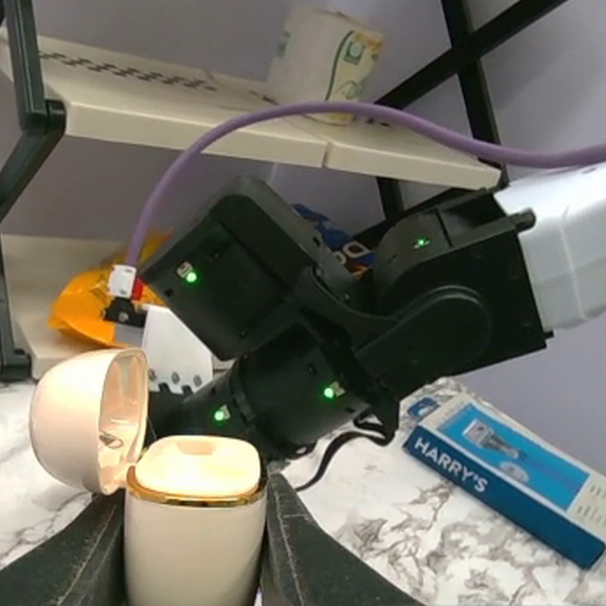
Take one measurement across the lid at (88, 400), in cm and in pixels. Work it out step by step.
Real span ≈ 2.4 cm
Endpoints: (84, 486), (91, 351)
Span in the image = √((91 - 84)² + (486 - 351)²) = 135 px
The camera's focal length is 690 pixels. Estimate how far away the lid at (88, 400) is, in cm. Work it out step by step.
Depth = focal length · real span / span in the image = 690 · 2.4 / 135 = 12.3 cm
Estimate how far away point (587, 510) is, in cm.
60.6
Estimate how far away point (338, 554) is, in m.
0.10
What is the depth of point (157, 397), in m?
0.38
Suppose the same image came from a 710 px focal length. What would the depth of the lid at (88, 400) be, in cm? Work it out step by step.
Depth = focal length · real span / span in the image = 710 · 2.4 / 135 = 12.6 cm
